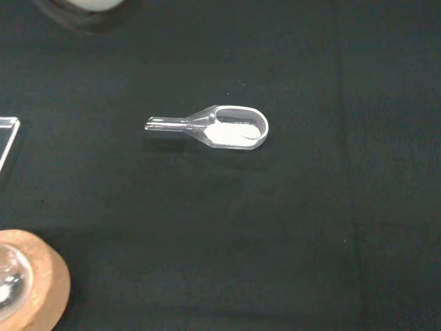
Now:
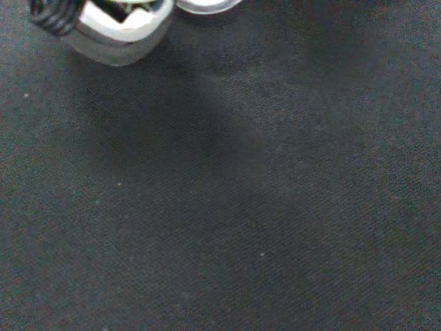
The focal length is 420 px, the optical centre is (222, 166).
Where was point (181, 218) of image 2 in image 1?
[247, 238]
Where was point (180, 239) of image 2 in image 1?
[247, 245]
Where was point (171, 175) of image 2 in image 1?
[242, 224]
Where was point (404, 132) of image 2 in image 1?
[326, 200]
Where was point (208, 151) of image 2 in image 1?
[254, 214]
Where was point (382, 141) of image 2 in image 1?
[318, 204]
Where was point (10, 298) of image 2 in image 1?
[197, 267]
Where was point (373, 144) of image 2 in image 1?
[314, 206]
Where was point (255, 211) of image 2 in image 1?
[272, 234]
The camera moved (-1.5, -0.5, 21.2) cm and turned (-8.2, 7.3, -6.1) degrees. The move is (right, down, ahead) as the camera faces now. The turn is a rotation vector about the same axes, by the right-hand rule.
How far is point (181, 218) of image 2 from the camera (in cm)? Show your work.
In image 1: (247, 238)
Lens distortion: small
Without the rotation = (247, 238) rotated by (8.2, -7.3, 6.1) degrees = (189, 177)
Disparity in y = 177 - 218 = -41 px
Pixels from centre = 177 - 166 = 11 px
Depth = (focal length · move down - pixels from centre · move ahead) / disparity = (420 · (-0.5) - 11 · 21.2) / (-41) = (-210 - 233.2) / (-41) = -443.2 / (-41) = 10.8 cm
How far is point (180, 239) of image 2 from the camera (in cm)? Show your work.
In image 1: (247, 245)
Lens distortion: small
Without the rotation = (247, 245) rotated by (8.2, -7.3, 6.1) degrees = (188, 183)
Disparity in y = 183 - 239 = -56 px
Pixels from centre = 183 - 166 = 17 px
Depth = (focal length · move down - pixels from centre · move ahead) / disparity = (420 · (-0.5) - 17 · 21.2) / (-56) = (-210 - 360.4) / (-56) = -570.4 / (-56) = 10.2 cm
